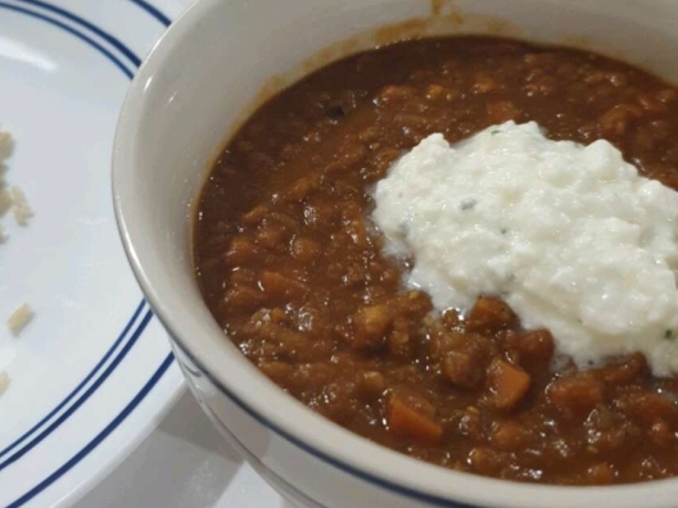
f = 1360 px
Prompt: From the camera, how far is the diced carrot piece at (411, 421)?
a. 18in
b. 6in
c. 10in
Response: c. 10in

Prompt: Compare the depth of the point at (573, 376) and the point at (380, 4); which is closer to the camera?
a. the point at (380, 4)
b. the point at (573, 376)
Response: b. the point at (573, 376)

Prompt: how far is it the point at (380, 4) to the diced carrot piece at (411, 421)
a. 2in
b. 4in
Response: b. 4in

